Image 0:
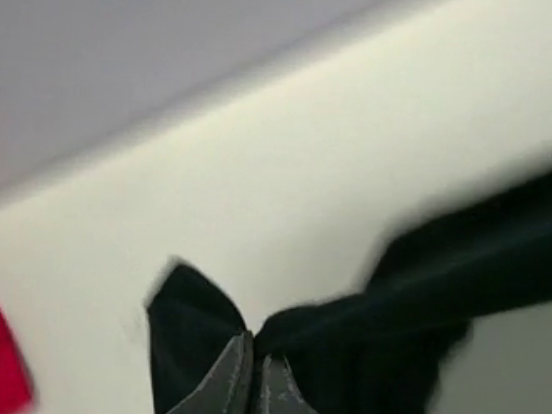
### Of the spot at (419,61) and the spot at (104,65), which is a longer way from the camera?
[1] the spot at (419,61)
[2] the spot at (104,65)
1

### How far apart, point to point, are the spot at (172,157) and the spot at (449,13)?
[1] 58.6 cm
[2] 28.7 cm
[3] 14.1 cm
2

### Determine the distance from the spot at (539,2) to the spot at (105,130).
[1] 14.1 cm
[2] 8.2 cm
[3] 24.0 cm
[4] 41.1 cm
4

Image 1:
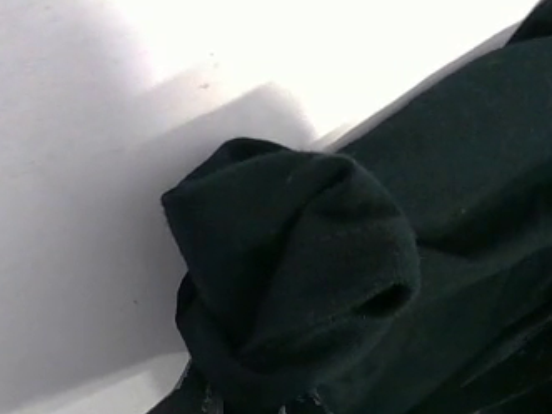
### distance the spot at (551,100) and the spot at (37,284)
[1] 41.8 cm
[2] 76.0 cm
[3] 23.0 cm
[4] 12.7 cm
4

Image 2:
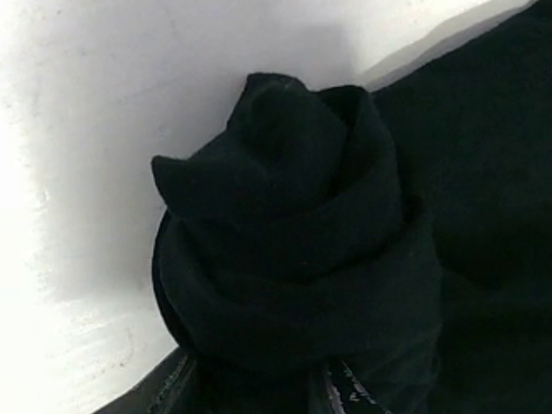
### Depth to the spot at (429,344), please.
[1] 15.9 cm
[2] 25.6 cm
1

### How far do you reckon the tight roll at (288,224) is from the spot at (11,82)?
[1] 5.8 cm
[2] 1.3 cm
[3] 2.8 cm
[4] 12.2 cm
1

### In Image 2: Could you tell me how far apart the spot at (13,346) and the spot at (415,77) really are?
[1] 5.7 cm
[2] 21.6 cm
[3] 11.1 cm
3

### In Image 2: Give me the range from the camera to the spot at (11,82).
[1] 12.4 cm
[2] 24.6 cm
1

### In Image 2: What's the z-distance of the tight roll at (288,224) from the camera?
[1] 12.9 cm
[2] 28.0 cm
1

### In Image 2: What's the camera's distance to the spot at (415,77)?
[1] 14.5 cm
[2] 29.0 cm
1

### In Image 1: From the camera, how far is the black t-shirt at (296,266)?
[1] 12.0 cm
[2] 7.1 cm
1

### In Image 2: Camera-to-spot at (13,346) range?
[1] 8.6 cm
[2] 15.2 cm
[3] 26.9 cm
2

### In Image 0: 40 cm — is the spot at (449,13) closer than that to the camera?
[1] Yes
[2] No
2

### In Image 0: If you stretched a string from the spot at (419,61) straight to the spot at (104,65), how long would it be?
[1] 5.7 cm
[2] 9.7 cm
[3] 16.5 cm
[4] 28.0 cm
4

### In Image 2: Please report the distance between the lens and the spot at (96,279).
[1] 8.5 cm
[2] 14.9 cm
2

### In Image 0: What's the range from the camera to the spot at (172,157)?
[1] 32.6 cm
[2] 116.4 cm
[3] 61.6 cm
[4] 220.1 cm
3

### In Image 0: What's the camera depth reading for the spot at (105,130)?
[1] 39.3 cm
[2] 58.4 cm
2

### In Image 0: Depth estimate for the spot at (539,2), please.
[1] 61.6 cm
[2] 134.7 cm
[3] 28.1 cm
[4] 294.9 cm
1

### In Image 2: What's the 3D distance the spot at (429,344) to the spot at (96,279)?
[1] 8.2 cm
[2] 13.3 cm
1

